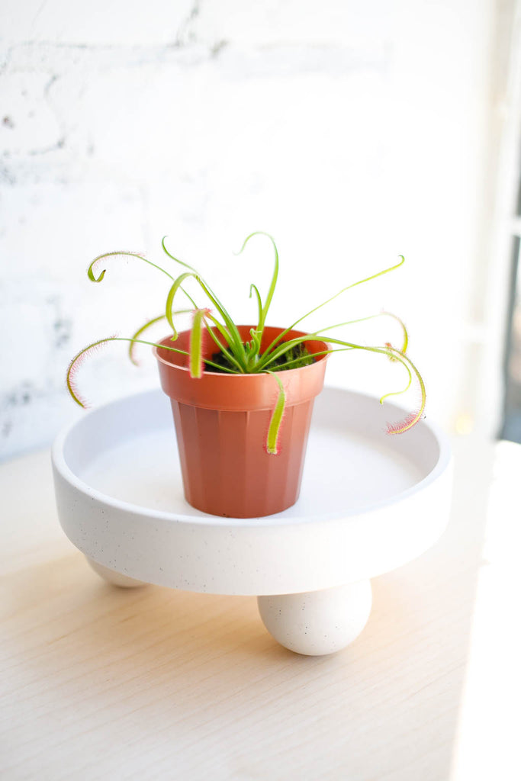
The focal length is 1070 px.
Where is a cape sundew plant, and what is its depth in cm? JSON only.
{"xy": [248, 350], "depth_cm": 56.8}
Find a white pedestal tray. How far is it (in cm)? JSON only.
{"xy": [274, 551], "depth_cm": 49.3}
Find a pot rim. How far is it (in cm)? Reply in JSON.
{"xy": [241, 374], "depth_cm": 52.8}
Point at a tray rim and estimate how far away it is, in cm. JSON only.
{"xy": [245, 522], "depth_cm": 49.5}
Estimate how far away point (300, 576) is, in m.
0.496
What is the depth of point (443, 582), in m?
0.616
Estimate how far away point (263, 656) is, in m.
0.554
